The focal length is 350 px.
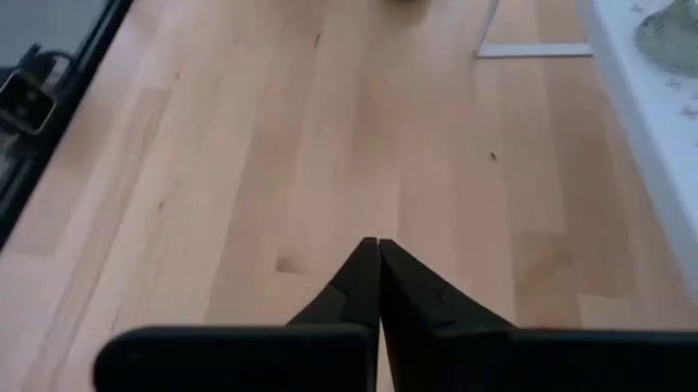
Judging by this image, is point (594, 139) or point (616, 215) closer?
point (616, 215)

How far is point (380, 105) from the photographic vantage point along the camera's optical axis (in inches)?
13.66

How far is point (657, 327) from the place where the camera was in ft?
0.85

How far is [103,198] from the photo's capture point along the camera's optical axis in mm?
313

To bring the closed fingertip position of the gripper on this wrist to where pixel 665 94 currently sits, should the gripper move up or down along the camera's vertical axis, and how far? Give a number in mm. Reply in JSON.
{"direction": "up", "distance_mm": 63}

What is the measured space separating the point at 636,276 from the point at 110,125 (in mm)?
483

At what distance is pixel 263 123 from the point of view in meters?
0.34

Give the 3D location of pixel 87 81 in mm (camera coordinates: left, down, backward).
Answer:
(277, -122, -373)

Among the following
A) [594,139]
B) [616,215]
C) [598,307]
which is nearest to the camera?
[598,307]

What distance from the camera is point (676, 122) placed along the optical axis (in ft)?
0.49

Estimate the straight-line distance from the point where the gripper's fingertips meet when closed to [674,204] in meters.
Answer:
0.12

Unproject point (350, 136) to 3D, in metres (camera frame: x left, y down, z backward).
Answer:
(-0.002, -0.055, -0.333)

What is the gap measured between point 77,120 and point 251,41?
19.2 cm

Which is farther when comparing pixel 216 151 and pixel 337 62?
pixel 337 62

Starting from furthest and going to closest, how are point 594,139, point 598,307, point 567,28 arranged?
point 567,28 → point 594,139 → point 598,307

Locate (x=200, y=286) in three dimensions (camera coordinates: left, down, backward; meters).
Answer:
(0.117, 0.073, -0.279)

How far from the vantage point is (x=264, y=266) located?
11.21 inches

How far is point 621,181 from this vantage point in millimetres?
308

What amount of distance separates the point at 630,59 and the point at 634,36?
16 millimetres

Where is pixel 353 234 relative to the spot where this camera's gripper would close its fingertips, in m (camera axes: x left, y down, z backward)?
(0.006, 0.014, -0.185)

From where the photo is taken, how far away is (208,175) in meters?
0.32

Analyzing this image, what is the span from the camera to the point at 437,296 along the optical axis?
7.0 cm

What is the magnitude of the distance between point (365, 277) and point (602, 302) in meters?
0.28

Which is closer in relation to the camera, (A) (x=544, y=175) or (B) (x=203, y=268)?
(B) (x=203, y=268)

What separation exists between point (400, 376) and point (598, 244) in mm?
282

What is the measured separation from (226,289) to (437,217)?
18.1 centimetres

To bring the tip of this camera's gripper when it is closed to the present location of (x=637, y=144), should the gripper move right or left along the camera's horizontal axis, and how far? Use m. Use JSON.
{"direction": "right", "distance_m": 0.116}
